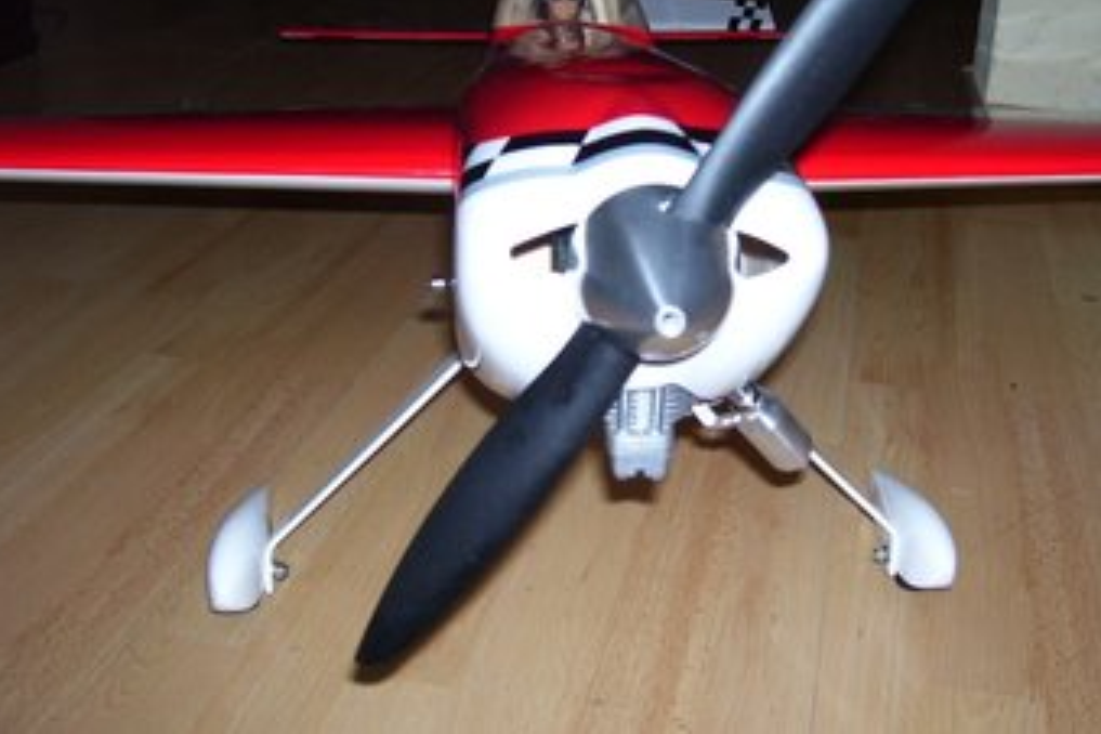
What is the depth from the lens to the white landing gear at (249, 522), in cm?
77.8
